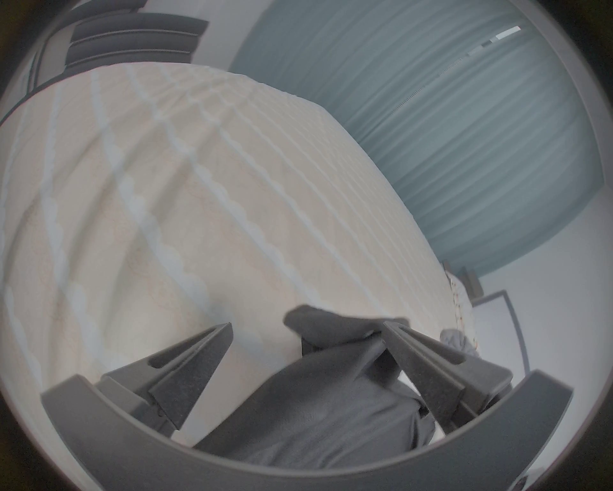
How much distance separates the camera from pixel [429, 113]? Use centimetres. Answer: ~77.8 cm
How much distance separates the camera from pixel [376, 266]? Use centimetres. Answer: ~29.1 cm
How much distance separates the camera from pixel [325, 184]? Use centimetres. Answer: ~30.4 cm
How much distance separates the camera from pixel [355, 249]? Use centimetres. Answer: ~26.5 cm
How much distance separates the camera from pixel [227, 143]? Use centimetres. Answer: ~18.5 cm
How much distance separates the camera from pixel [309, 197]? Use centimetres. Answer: ~24.7 cm
